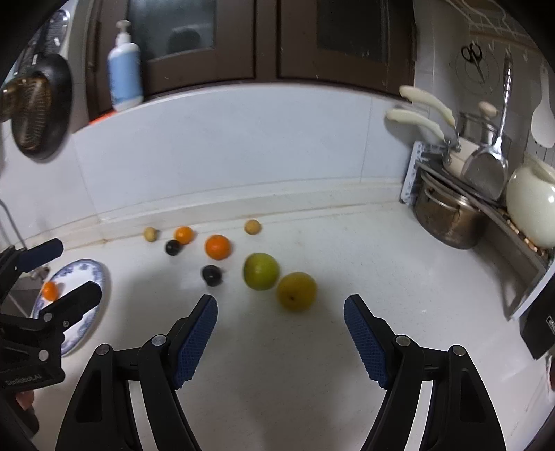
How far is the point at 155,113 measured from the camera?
0.856 feet

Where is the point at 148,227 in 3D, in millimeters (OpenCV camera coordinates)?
(-249, -21, 350)

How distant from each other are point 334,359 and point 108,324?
0.308 metres

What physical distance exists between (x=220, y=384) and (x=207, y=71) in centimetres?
47.8

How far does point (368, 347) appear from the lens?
78 mm

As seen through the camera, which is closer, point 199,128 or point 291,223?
point 199,128

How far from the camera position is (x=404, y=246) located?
0.352 m

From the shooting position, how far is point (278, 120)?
326 millimetres

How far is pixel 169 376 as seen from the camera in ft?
0.187

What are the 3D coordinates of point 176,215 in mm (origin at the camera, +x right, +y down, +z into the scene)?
(-199, -43, 374)

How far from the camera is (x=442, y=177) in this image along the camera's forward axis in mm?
322

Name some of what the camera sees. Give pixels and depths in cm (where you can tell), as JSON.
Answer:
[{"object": "yellow fruit", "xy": [295, 290], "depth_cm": 23.5}, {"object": "green apple", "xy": [260, 272], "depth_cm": 25.7}, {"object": "blue-patterned plate", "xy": [88, 274]}]

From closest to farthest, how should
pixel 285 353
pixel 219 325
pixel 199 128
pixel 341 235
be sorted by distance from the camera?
pixel 285 353 → pixel 219 325 → pixel 199 128 → pixel 341 235

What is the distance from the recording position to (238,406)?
162 mm

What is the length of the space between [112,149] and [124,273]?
0.221 meters

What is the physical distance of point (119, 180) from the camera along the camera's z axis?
12.13 inches

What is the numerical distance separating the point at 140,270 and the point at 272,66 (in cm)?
43.8

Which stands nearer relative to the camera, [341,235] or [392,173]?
[341,235]
